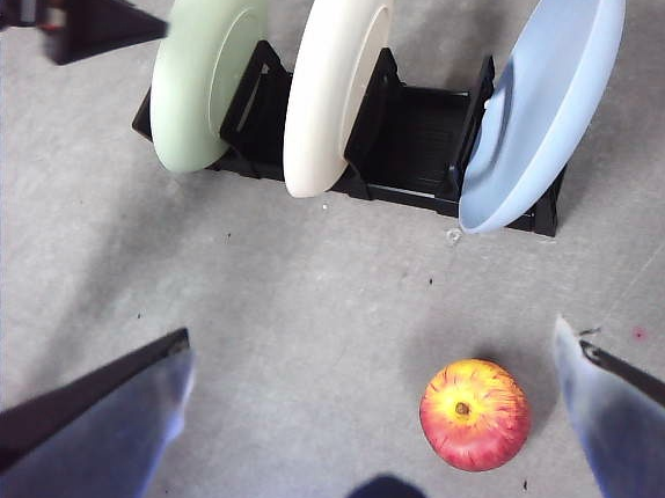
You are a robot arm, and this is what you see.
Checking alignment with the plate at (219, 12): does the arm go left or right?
left

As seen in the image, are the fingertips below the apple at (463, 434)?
no

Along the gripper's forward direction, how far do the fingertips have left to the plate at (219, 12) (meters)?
0.332

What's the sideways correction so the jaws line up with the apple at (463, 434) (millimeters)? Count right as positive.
13

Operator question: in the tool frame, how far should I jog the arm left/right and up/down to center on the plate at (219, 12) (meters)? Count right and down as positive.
[-0.124, -0.092]

